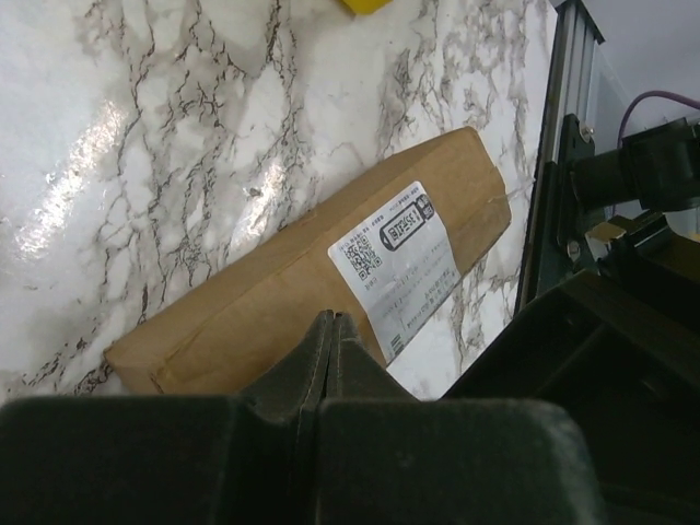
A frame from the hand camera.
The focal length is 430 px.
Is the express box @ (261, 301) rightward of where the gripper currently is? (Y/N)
N
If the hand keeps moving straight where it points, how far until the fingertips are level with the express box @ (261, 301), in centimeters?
1.0
